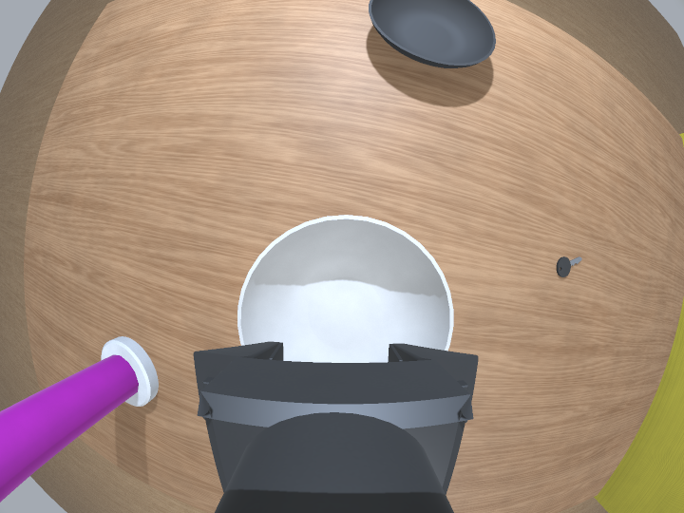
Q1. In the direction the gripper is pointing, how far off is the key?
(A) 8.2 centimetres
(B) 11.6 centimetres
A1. (A) 8.2 centimetres

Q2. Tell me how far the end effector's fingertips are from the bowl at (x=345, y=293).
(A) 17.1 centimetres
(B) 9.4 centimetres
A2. (B) 9.4 centimetres

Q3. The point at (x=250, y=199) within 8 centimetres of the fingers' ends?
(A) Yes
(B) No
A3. (B) No

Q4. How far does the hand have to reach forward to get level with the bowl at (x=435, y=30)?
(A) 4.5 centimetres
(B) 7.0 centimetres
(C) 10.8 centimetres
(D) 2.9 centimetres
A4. (B) 7.0 centimetres

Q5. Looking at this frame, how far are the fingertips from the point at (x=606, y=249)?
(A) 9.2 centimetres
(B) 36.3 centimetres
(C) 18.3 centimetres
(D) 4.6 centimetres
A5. (B) 36.3 centimetres

